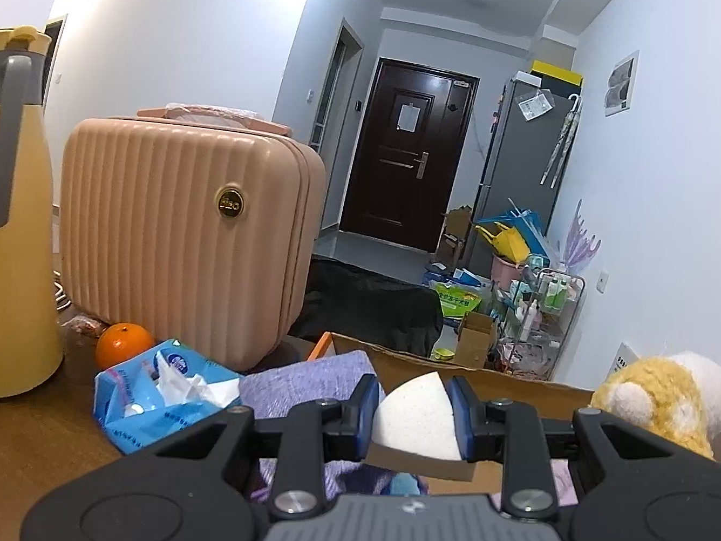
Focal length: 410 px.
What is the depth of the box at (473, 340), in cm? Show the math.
Real size: about 18.1 cm
Edge pixels: (458, 337), (492, 344)
Size in the image = sqrt((492 - 458)^2 + (344 - 337)^2) = 35 px
Distance from the camera = focal length * real size / size in the image = 410 * 18.1 / 35 = 212.0 cm
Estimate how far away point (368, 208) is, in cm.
468.8
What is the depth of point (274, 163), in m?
0.313
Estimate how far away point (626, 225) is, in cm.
155.4
